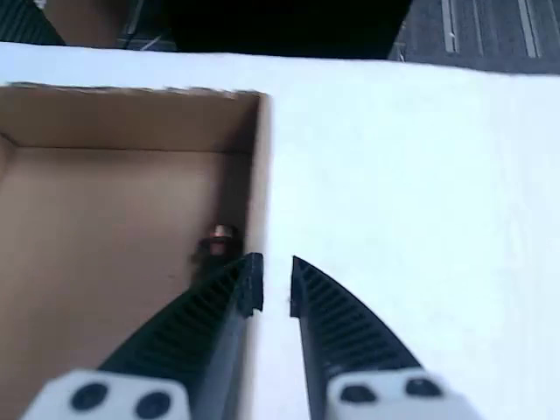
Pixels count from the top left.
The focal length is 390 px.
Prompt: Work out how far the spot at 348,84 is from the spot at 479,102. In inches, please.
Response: 3.1 inches.

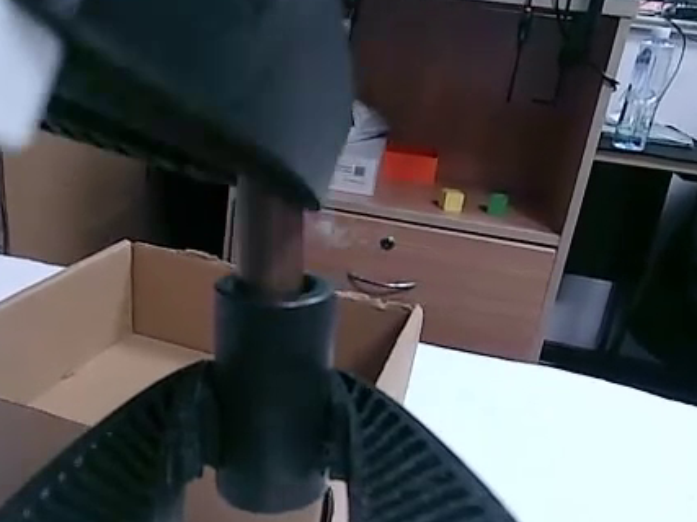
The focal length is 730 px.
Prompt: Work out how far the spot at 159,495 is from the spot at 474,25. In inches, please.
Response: 59.6 inches.

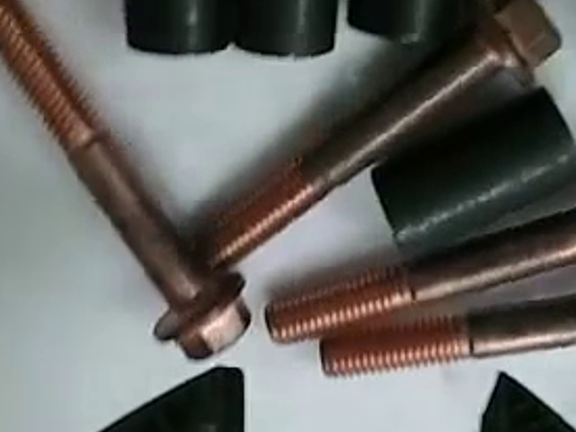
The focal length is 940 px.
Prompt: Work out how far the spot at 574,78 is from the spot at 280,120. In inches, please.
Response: 2.1 inches.

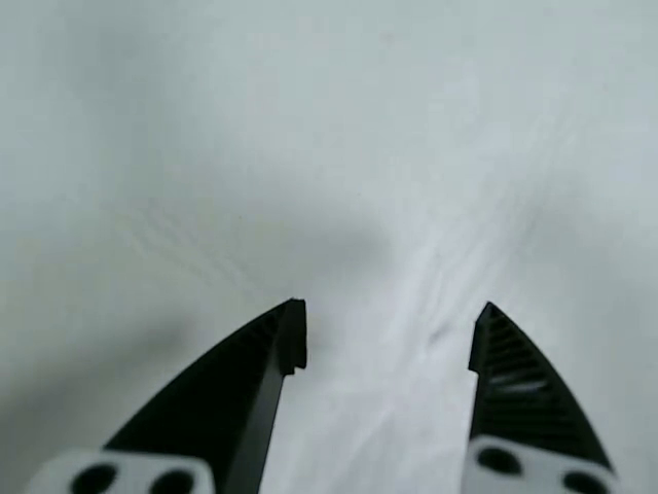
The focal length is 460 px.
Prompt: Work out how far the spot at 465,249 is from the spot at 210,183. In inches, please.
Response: 4.0 inches.

